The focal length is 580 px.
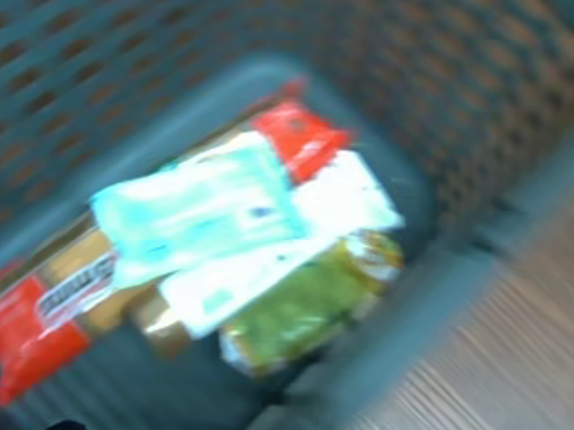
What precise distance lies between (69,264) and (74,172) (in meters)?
0.077

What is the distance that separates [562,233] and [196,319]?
0.336m

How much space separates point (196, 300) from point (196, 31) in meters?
0.194

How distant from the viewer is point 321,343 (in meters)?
0.397

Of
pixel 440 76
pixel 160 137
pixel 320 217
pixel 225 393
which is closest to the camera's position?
pixel 440 76

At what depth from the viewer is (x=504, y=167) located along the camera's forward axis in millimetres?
367

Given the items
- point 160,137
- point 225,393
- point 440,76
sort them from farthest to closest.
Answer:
point 160,137, point 225,393, point 440,76

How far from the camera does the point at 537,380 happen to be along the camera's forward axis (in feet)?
1.500

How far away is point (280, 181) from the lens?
1.488 ft

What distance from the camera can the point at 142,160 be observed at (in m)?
0.486

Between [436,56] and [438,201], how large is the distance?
12.8 centimetres

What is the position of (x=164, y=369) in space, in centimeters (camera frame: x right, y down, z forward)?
(-8.7, 11.2, 43.1)

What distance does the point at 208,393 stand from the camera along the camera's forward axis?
425mm

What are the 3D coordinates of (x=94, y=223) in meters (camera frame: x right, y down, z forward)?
(-0.133, 0.007, 0.437)

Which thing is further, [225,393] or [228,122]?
[228,122]

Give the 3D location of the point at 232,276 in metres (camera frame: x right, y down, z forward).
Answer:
(-0.037, 0.044, 0.423)

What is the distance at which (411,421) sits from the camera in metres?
0.445

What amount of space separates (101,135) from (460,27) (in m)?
0.266

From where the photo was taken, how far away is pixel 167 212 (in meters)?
0.433

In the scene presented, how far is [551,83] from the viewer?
0.314 metres

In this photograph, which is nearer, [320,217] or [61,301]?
[61,301]

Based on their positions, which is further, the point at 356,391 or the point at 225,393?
the point at 225,393

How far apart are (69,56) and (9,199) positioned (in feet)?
0.380
